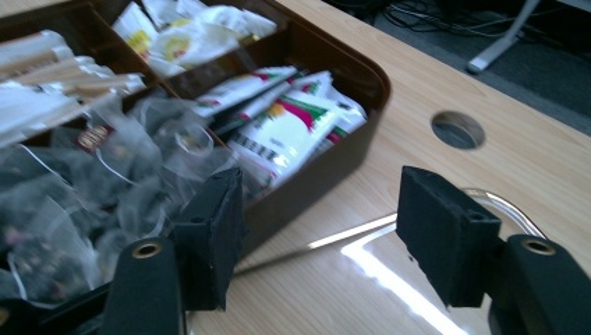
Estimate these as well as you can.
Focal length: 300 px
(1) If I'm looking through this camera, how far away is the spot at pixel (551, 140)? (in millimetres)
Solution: 277 millimetres
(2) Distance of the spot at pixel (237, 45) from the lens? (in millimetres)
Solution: 245 millimetres
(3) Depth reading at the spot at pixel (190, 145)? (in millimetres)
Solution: 178 millimetres
